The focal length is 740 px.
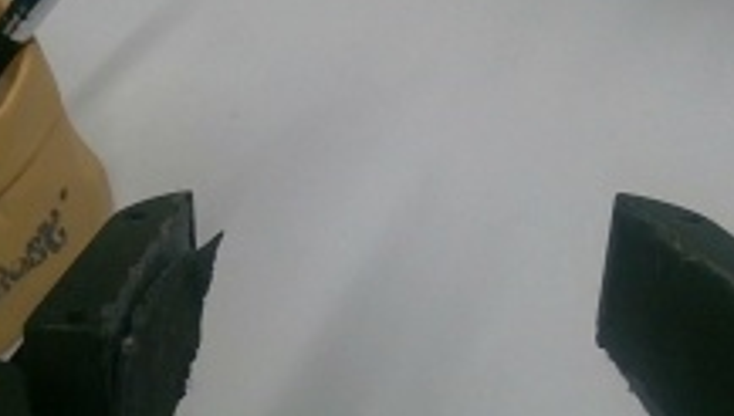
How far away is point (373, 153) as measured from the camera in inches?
9.93

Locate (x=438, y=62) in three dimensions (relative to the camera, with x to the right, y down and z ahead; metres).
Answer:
(0.026, -0.054, 0.275)

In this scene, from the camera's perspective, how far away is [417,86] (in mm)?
269

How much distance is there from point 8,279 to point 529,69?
190 millimetres

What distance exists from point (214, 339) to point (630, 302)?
14.7cm

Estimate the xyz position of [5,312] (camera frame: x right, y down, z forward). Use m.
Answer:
(-0.097, 0.028, 0.193)

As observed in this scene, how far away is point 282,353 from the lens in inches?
8.47

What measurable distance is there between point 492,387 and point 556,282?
4.1 centimetres

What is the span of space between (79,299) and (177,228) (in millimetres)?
22

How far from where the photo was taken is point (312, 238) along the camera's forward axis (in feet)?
0.771

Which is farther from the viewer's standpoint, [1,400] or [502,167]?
[502,167]

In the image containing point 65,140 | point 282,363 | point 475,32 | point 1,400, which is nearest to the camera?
point 1,400

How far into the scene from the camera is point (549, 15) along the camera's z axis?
291 mm

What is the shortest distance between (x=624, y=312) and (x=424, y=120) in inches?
6.75

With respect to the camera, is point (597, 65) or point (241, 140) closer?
point (241, 140)

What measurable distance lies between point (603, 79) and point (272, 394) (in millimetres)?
166

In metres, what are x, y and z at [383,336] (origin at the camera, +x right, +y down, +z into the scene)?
(0.005, 0.038, 0.220)

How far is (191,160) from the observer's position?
0.248m

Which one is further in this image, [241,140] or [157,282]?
[241,140]

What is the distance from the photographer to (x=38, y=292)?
20.0 centimetres

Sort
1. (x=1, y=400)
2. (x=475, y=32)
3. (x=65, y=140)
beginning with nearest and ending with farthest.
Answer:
(x=1, y=400), (x=65, y=140), (x=475, y=32)

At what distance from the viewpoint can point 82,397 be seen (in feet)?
0.226

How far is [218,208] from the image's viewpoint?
0.239m
